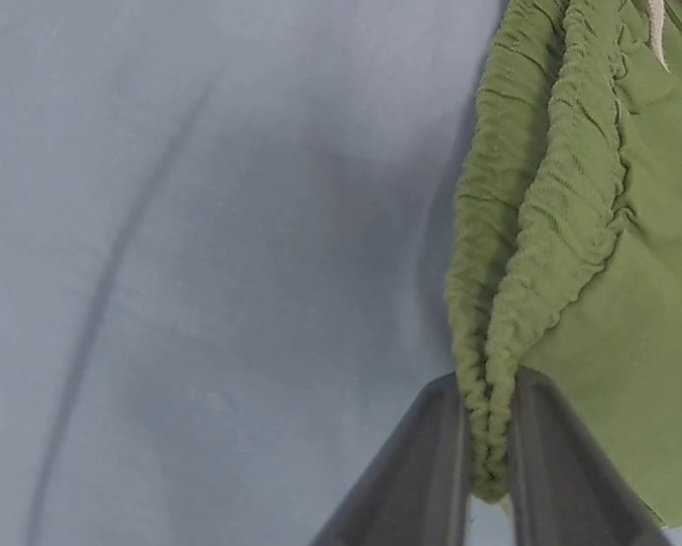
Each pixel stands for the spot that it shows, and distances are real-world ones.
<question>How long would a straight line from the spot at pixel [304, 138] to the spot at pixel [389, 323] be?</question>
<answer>55mm.</answer>
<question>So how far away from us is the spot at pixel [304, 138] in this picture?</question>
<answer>113mm.</answer>
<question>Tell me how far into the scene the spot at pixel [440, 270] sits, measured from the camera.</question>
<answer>132mm.</answer>
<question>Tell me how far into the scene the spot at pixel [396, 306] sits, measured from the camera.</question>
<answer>129mm.</answer>
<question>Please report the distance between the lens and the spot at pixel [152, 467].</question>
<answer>108mm.</answer>
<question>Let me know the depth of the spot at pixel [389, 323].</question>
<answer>128mm.</answer>
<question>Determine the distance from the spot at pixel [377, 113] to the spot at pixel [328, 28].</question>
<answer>27mm.</answer>
